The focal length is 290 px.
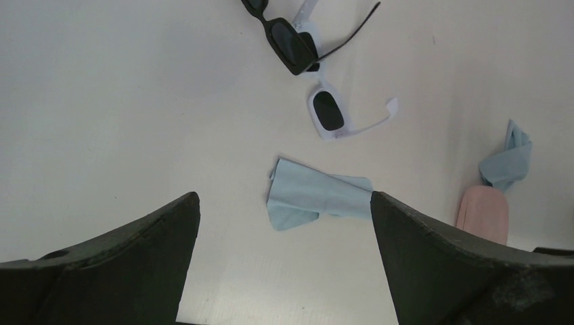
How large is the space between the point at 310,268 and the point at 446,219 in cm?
20.8

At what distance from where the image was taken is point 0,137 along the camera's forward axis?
258 millimetres

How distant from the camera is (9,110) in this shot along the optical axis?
0.857ft

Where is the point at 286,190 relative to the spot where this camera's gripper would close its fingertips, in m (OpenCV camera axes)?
(-0.001, 0.012, 0.183)

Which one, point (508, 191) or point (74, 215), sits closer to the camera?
point (74, 215)

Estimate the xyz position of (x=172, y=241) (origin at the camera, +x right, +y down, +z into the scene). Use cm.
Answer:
(-4.5, 3.0, 11.3)

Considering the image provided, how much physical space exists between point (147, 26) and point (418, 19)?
0.358 meters

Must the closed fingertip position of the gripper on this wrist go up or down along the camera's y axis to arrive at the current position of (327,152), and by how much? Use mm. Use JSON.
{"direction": "up", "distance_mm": 32}

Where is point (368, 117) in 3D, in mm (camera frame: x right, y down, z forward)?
(102, -61, 376)

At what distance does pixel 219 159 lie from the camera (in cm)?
31.4

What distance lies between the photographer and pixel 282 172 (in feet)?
1.090

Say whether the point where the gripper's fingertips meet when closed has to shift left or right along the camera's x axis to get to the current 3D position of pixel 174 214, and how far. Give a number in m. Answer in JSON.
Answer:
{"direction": "left", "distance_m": 0.043}

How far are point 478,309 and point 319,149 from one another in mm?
289

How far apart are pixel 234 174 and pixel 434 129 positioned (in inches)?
11.16

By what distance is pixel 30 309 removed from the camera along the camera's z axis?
0.055 m

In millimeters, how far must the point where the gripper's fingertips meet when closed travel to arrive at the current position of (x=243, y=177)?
178

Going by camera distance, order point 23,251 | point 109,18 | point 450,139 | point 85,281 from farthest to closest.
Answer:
1. point 450,139
2. point 109,18
3. point 23,251
4. point 85,281

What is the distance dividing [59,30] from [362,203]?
0.368 metres

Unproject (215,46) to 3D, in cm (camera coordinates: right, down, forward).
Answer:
(-8.2, -13.1, 32.2)

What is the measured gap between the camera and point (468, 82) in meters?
0.434

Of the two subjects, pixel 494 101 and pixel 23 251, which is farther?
pixel 494 101

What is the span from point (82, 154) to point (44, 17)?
0.134m

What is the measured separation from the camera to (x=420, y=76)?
40.7cm

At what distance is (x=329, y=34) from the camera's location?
0.368 metres

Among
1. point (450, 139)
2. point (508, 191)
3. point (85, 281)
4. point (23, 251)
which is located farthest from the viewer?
point (508, 191)

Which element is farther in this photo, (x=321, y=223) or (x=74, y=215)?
(x=321, y=223)

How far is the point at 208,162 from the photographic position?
311 millimetres
